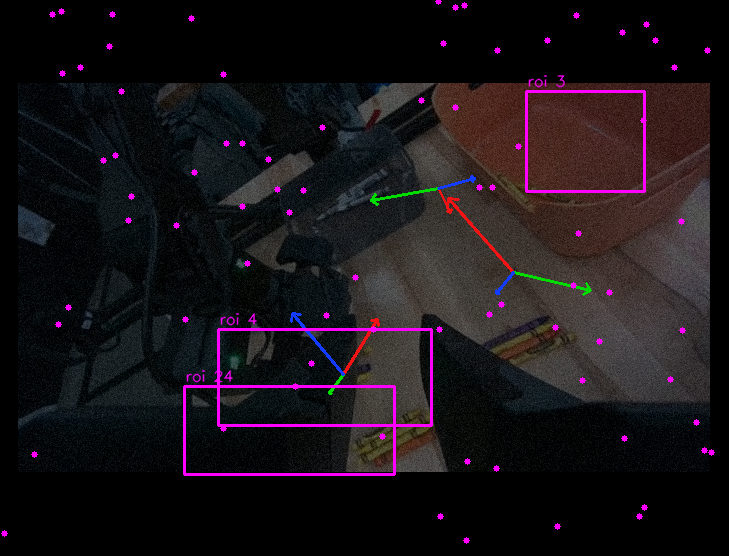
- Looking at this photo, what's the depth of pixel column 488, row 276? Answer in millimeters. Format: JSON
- {"answer_mm": 417}
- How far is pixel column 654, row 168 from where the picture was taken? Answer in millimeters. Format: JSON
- {"answer_mm": 383}
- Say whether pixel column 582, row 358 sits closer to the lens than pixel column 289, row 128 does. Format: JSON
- {"answer": true}
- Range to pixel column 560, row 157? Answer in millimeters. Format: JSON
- {"answer_mm": 445}
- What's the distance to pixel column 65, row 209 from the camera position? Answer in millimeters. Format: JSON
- {"answer_mm": 492}
